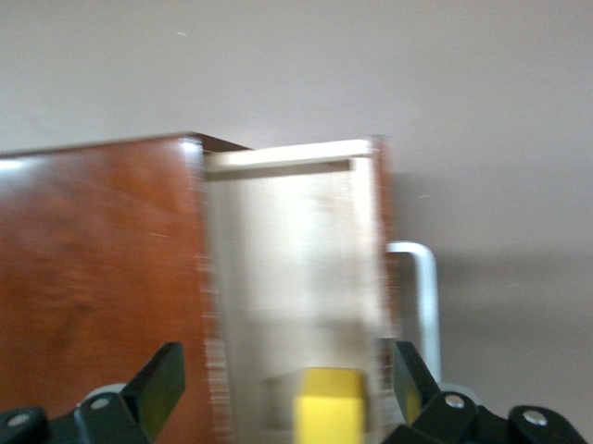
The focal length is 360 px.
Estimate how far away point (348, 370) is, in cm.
29.0
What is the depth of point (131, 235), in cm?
25.0
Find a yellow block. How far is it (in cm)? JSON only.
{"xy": [330, 400], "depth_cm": 25.2}
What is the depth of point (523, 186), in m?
0.394
